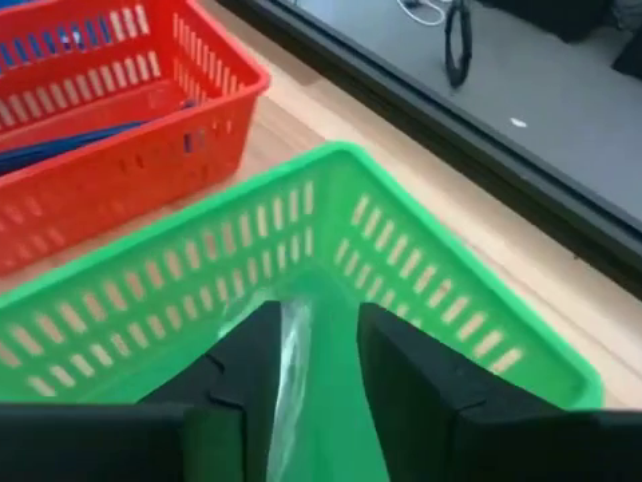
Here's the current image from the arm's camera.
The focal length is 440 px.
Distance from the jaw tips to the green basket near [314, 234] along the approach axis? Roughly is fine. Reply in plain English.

Around 8 cm forward.

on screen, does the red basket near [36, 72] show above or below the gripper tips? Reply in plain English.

The red basket near [36, 72] appears above the gripper tips in the frame.

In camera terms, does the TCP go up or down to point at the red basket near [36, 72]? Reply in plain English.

Shift up.

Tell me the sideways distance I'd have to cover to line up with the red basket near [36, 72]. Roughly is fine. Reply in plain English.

Best guess: 14 cm to the left.

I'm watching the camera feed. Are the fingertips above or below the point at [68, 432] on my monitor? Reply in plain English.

The fingertips appear above the point at [68, 432] in the image.

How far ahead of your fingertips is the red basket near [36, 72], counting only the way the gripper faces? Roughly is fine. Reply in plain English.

Something like 14 cm.

